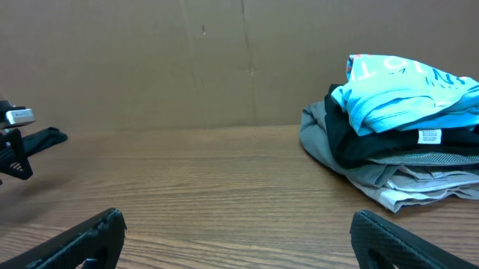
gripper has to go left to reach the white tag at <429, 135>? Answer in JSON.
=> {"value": false}
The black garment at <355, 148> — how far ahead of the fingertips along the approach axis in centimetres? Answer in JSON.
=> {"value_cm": 22.3}
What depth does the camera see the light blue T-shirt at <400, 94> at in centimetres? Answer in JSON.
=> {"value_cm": 32.2}
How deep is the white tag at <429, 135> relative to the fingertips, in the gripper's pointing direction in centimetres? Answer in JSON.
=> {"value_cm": 20.0}
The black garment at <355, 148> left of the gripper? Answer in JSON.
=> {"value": false}
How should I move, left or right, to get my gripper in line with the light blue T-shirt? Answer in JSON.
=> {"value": "right"}
